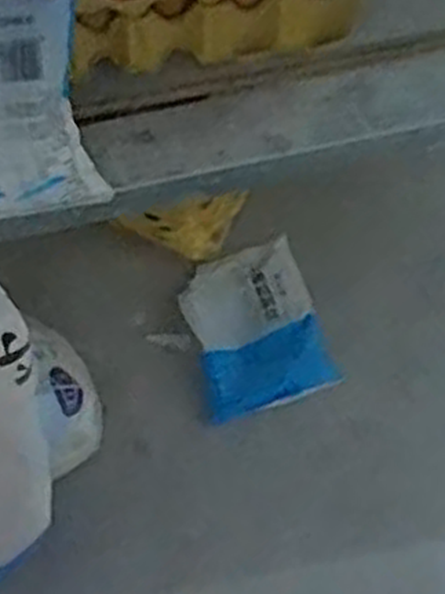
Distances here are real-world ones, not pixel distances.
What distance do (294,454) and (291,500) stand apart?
0.039 meters

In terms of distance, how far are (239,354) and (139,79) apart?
260mm

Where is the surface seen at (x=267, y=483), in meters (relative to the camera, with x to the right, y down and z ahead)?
(0.038, 0.157, 0.769)

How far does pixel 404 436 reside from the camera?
0.779 metres

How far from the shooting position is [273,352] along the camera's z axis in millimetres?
772

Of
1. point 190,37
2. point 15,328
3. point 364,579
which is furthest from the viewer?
point 364,579

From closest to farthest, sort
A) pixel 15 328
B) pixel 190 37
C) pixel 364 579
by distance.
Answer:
1. pixel 15 328
2. pixel 190 37
3. pixel 364 579

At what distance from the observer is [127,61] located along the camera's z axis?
60.7cm

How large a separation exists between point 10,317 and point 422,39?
375 mm

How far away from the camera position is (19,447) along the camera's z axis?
19.62 inches

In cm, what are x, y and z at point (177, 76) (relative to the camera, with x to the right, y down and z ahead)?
(-3.0, -14.7, 62.1)

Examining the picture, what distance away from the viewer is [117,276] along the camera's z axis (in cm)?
83.1

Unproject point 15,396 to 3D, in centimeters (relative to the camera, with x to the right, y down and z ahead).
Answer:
(-10.1, 4.9, 44.9)

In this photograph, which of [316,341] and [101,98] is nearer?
[101,98]

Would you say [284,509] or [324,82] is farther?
[284,509]

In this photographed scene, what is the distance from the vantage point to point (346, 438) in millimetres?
777

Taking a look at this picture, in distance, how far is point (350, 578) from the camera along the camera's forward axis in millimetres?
747

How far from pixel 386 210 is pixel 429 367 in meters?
0.143

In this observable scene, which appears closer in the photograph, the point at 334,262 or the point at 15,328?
the point at 15,328

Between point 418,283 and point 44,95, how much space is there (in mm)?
396

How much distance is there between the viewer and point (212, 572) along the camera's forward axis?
75.3 centimetres

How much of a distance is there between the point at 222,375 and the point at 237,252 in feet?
0.386

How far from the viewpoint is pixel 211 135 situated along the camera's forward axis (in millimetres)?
622
